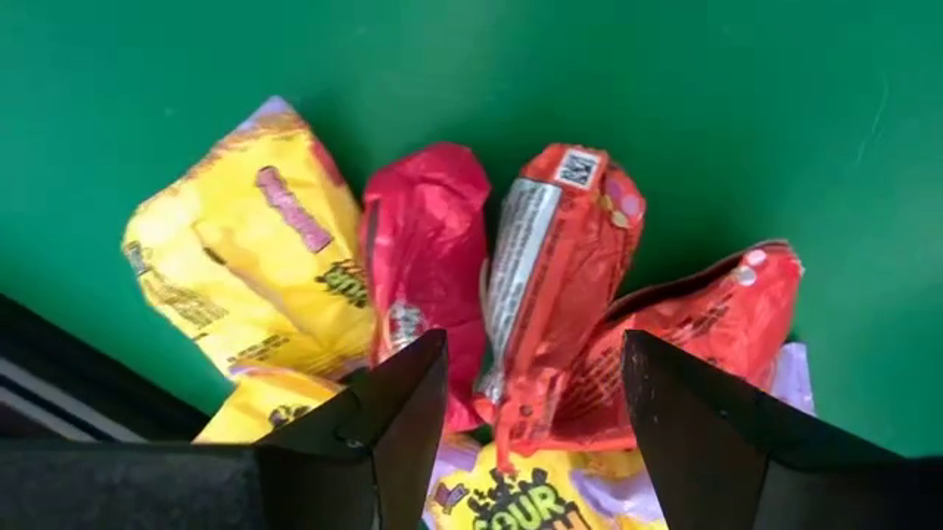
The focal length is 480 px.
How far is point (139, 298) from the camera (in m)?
0.15
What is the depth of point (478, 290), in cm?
12.0
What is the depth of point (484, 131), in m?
0.12
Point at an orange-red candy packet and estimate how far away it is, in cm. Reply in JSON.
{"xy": [575, 203], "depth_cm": 10.8}
